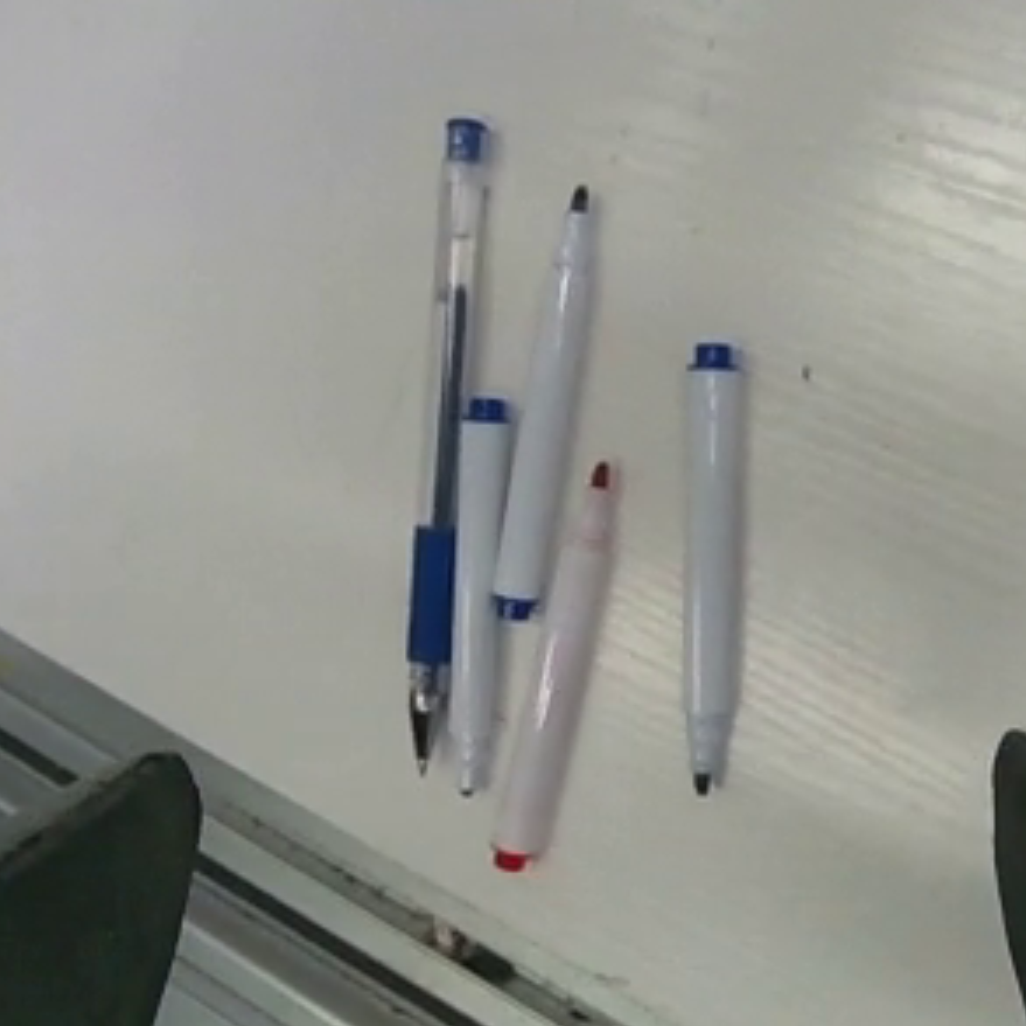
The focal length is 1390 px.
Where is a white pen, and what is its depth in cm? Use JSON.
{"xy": [579, 583], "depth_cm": 28.1}
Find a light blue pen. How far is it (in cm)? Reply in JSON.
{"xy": [463, 134], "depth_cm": 28.0}
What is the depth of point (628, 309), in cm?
27.4
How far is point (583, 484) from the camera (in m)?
0.281
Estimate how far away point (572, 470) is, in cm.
28.2
